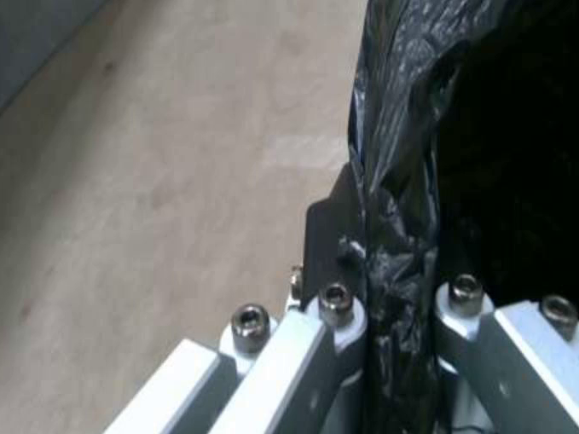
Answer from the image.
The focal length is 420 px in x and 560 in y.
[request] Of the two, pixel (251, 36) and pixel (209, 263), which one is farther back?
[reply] That's pixel (251, 36).
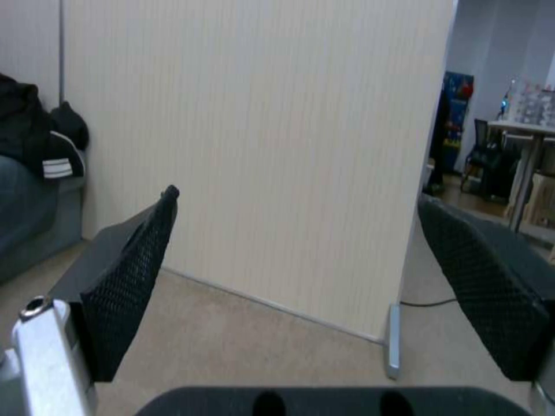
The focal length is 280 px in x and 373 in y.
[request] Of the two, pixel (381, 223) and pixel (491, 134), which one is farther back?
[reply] That's pixel (491, 134).
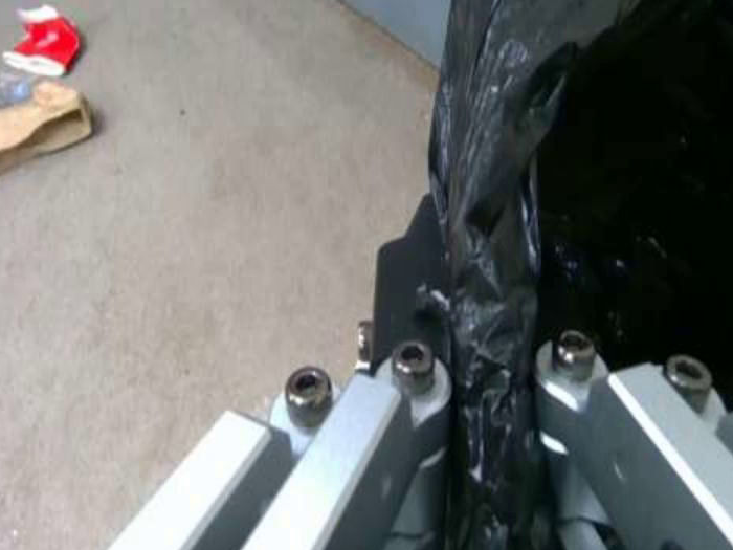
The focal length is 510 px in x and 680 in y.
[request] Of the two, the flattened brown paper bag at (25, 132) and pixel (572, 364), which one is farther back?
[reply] That's the flattened brown paper bag at (25, 132).
